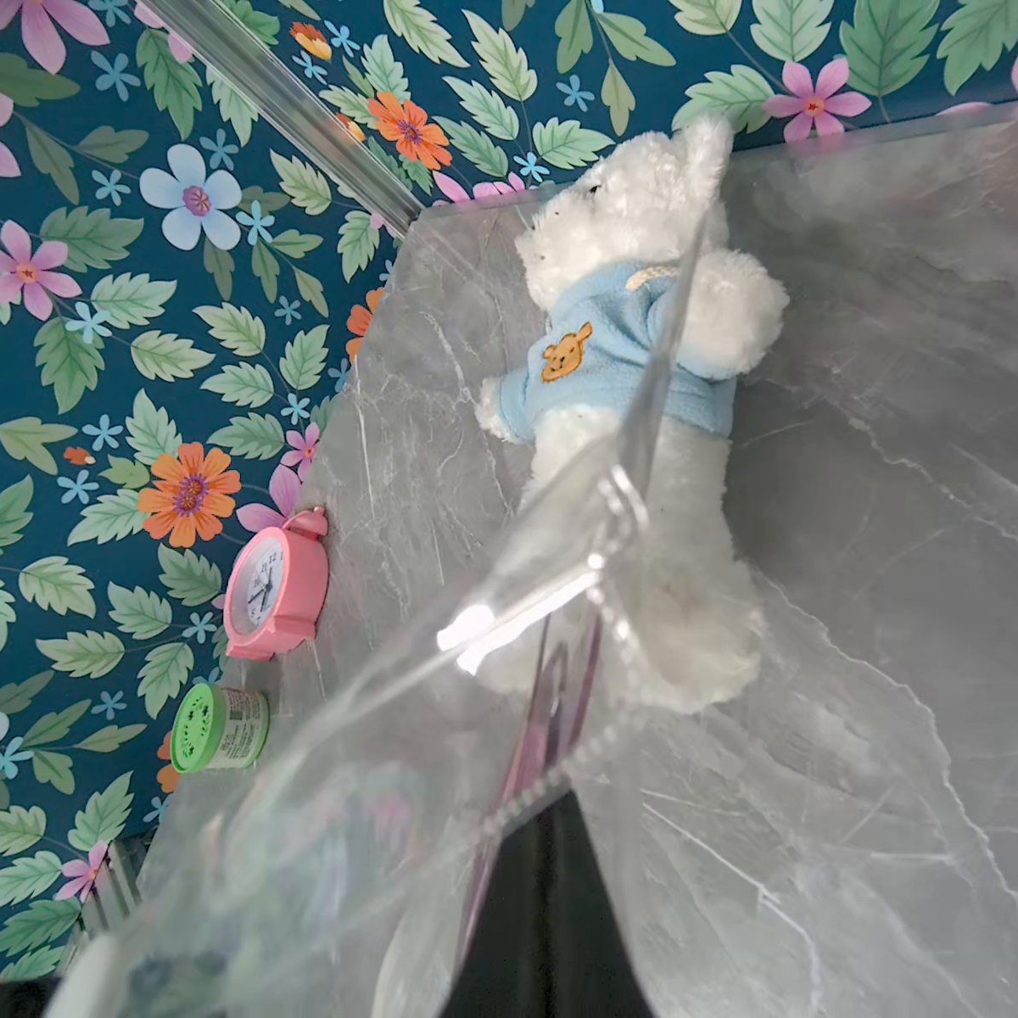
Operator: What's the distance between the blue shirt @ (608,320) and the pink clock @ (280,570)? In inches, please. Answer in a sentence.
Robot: The real-world distance between the blue shirt @ (608,320) and the pink clock @ (280,570) is approximately 14.9 in.
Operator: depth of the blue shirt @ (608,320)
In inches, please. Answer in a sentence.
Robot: The camera is separated from the blue shirt @ (608,320) by 11.5 in.
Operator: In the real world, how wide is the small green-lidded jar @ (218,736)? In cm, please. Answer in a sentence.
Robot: The width of the small green-lidded jar @ (218,736) is 8.2 cm.
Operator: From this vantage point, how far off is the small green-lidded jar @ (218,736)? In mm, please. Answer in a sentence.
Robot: The distance between the lens and the small green-lidded jar @ (218,736) is 487 mm.
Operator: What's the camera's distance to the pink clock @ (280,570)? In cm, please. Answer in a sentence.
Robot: The z-distance from the camera to the pink clock @ (280,570) is 51.6 cm.
